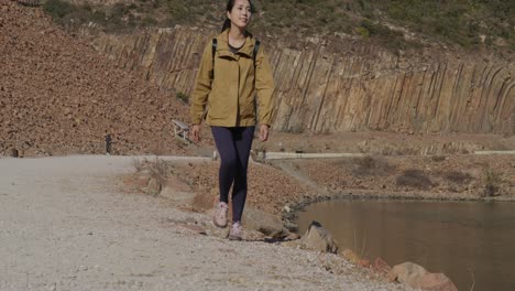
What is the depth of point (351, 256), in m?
8.625
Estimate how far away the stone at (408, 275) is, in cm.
766.8
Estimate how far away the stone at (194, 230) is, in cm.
893.8
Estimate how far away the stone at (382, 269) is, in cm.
770.9
